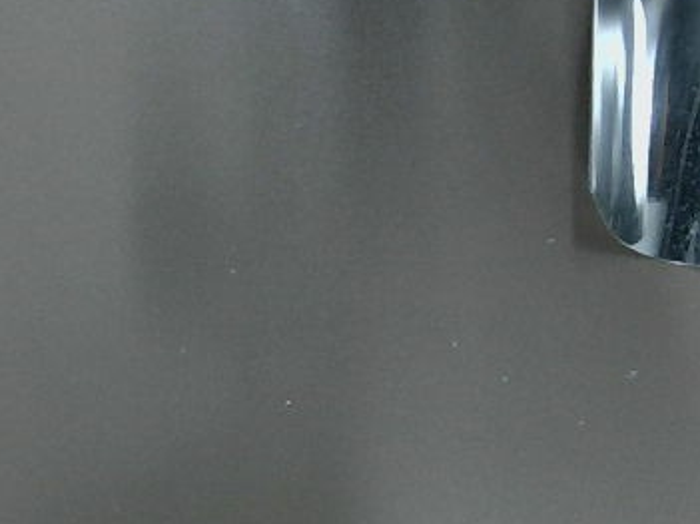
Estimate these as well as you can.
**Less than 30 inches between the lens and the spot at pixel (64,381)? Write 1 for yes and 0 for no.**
1

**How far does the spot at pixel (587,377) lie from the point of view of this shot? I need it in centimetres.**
Somewhere near 28.5 centimetres.

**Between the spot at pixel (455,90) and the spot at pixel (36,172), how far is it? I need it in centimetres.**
Around 13.5 centimetres, point to point.

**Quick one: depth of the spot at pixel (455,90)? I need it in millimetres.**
Approximately 291 millimetres.

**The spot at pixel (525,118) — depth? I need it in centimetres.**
That's 29.0 centimetres.

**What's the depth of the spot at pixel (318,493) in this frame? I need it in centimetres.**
It's roughly 28.8 centimetres from the lens.

